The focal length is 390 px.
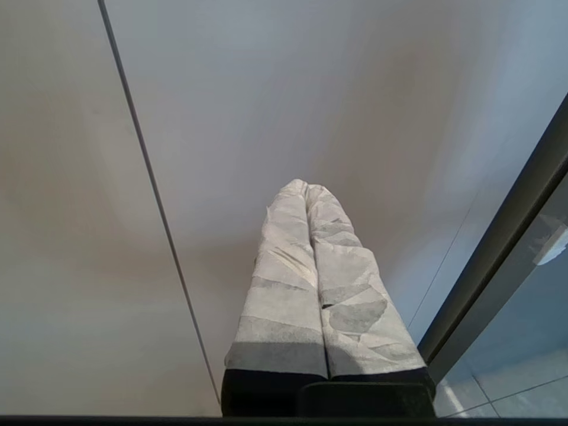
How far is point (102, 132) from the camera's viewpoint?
350 mm

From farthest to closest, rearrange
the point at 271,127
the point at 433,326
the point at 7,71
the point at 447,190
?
the point at 433,326, the point at 447,190, the point at 271,127, the point at 7,71

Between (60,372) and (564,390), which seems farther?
(564,390)

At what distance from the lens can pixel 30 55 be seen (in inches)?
11.36

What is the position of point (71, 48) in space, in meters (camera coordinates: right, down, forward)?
(-0.166, -0.128, 0.294)

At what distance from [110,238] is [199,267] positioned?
5.10 inches

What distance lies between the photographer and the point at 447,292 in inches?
33.62

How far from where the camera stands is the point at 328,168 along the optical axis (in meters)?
0.473

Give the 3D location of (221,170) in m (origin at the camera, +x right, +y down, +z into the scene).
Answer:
(-0.069, -0.048, 0.423)

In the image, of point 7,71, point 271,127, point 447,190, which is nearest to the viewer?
point 7,71

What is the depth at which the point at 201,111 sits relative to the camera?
367 millimetres

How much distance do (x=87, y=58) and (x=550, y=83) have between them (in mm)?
534

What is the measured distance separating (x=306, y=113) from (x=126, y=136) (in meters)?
0.182

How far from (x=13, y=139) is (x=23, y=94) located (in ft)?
0.152

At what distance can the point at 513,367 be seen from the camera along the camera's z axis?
1.100 metres

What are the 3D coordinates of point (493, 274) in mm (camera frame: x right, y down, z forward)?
(412, 121, 769)

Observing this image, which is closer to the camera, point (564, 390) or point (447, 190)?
point (447, 190)

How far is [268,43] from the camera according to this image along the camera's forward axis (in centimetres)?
34.3

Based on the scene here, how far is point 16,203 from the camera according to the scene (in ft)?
1.223

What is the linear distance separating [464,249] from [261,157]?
0.496 meters

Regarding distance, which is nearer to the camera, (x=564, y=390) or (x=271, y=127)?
(x=271, y=127)

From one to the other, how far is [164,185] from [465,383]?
104.1 cm

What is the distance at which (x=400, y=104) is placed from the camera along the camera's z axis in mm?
441
